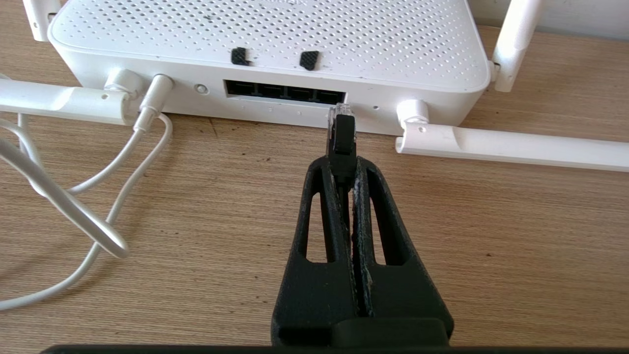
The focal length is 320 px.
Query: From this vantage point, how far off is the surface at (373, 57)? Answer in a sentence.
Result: The depth is 0.143 m.
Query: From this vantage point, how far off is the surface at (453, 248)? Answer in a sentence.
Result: The depth is 0.138 m.
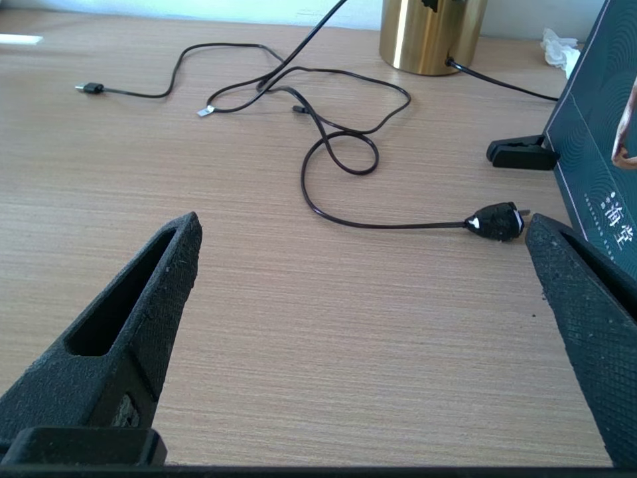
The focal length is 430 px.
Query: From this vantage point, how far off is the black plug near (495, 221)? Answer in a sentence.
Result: The depth is 0.323 m.
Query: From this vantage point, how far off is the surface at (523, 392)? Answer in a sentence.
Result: The depth is 0.260 m.
